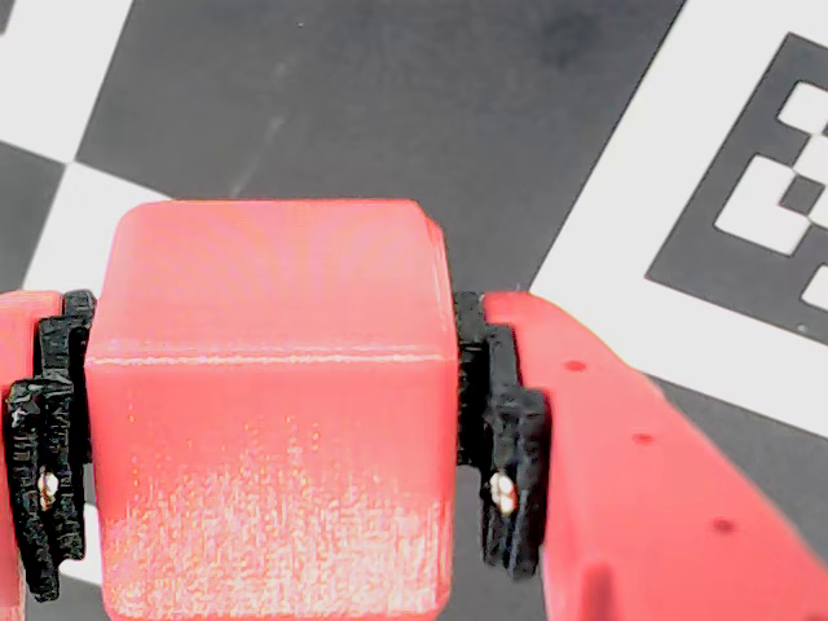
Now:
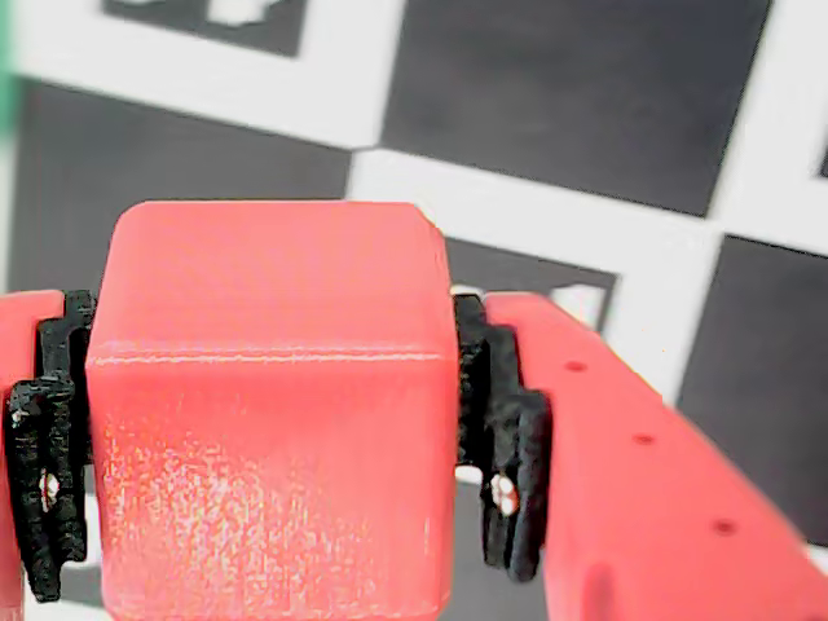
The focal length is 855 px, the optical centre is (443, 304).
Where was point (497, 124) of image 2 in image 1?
out of view
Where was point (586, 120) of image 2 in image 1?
out of view
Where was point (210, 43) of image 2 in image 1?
out of view
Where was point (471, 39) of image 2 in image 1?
out of view
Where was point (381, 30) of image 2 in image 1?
out of view
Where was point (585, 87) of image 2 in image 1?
out of view
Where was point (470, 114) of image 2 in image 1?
out of view
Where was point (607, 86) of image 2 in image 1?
out of view
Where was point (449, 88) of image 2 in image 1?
out of view
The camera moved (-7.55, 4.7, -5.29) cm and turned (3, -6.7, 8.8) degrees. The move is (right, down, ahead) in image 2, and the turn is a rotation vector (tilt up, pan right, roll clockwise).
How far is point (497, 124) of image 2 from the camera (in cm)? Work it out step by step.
Same point in image 1: out of view, so can't triangulate
Depth ≈ 15.4 cm
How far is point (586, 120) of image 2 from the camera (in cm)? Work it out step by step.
Same point in image 1: out of view, so can't triangulate
Depth ≈ 15.3 cm
